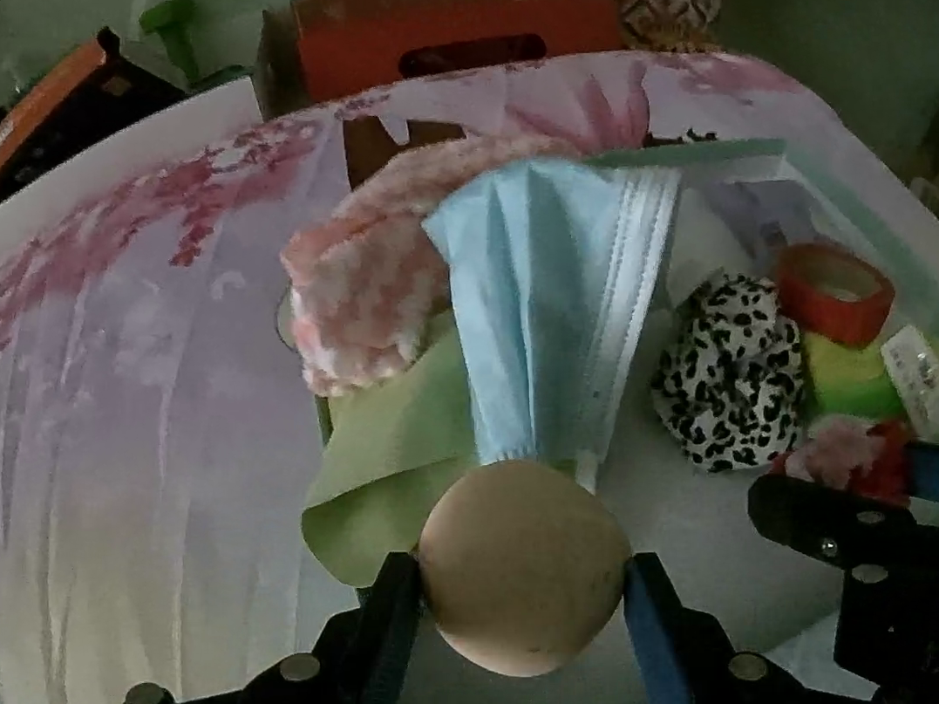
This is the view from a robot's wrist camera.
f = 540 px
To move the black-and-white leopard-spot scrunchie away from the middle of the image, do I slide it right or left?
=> right
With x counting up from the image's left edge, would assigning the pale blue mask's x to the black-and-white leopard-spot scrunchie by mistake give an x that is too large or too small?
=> too small
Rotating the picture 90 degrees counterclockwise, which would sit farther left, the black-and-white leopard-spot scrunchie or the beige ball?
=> the black-and-white leopard-spot scrunchie
